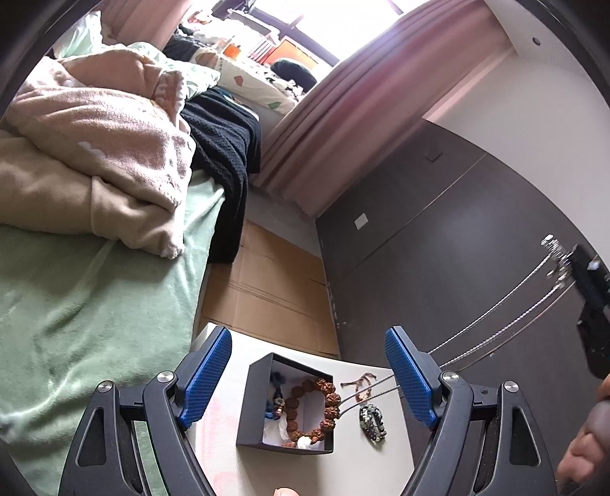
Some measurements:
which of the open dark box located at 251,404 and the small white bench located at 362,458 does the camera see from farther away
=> small white bench
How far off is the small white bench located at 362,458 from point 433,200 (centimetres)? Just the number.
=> 111.1
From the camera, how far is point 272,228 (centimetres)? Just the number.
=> 140.1
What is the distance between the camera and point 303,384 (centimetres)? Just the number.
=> 30.2
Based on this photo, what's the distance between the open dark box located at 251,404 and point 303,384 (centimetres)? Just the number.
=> 9.2
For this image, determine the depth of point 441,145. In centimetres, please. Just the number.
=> 107.0
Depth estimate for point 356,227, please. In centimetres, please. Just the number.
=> 141.7
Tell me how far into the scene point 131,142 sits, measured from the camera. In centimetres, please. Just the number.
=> 22.8
